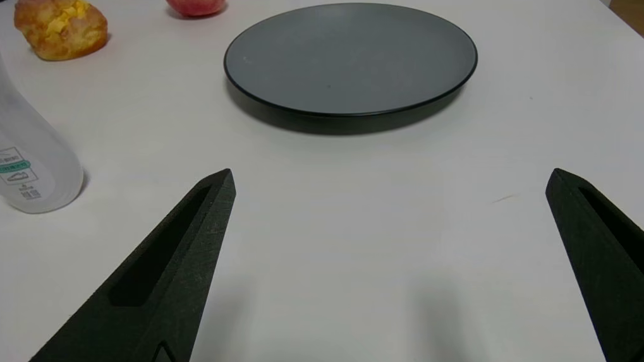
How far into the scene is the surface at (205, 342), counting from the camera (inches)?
about 7.9 in

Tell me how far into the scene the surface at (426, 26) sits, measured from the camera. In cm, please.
about 42.0 cm

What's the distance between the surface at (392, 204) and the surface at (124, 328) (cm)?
about 20.2 cm

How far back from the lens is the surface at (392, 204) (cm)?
about 26.0 cm

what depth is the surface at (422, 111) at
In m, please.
about 0.337 m

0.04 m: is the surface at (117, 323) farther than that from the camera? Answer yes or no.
yes

